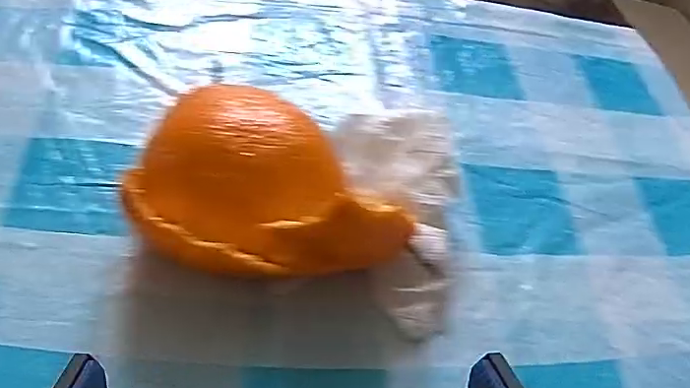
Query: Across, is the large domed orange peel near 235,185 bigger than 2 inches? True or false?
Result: True
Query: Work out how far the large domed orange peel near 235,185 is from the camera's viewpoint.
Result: 8.9 inches
